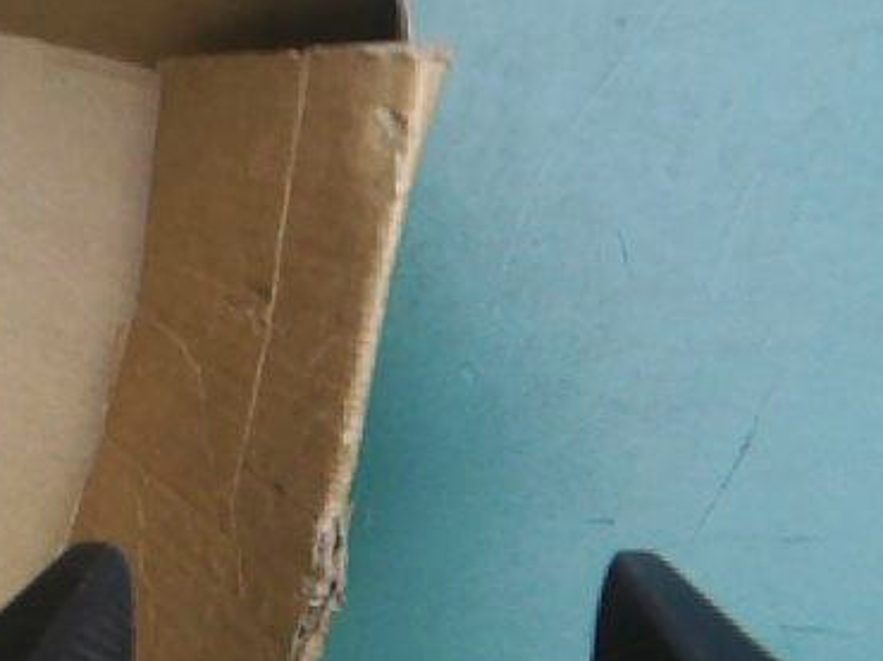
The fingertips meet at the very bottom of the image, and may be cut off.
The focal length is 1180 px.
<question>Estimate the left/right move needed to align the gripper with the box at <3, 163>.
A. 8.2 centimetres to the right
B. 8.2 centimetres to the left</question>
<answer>B. 8.2 centimetres to the left</answer>
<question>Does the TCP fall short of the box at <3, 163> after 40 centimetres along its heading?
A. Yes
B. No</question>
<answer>B. No</answer>
